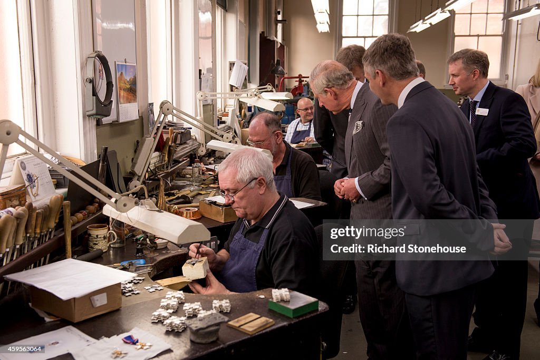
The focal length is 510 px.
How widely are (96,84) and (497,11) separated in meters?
12.1

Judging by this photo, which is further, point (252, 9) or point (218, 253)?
point (252, 9)

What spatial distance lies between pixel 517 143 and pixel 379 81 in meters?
1.40

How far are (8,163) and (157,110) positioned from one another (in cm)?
229

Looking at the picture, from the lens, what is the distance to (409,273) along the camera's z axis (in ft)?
6.98

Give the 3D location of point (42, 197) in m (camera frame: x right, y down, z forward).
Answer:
(-1.11, 0.09, 2.48)

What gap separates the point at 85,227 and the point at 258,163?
3.03ft

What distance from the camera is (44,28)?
2.83 meters

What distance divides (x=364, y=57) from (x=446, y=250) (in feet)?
3.01

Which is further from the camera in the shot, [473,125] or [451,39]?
[451,39]

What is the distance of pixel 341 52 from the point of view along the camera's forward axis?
4.00 metres

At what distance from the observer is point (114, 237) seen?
8.83 ft

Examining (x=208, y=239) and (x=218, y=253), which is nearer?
(x=208, y=239)

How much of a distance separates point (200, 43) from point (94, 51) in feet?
8.98

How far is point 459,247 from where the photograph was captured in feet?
6.82

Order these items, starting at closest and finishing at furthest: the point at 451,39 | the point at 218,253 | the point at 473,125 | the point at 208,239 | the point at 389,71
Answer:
the point at 208,239
the point at 389,71
the point at 218,253
the point at 473,125
the point at 451,39

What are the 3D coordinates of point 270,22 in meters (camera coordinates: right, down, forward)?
(0.02, -3.38, 10.88)

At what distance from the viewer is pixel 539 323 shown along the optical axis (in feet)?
12.6

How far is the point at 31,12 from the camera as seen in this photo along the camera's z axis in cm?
275

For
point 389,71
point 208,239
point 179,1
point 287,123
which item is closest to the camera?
point 208,239

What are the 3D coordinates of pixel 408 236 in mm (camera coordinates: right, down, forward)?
(582, 237, 2135)

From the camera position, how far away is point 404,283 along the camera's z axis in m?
2.15

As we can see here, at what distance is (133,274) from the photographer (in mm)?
1908
